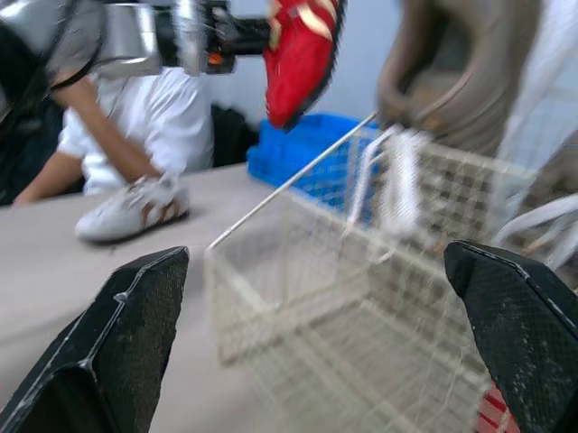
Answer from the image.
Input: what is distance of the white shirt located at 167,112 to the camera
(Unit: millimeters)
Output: I'd say 814 millimeters.
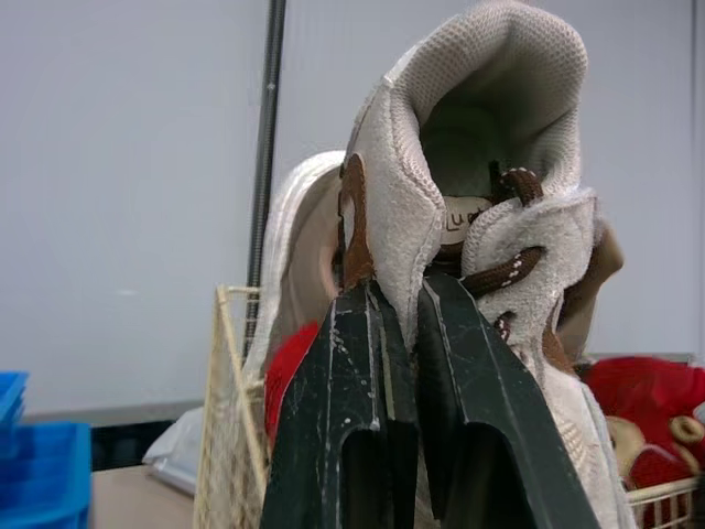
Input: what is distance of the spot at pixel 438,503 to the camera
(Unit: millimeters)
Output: I'd say 66 millimeters.
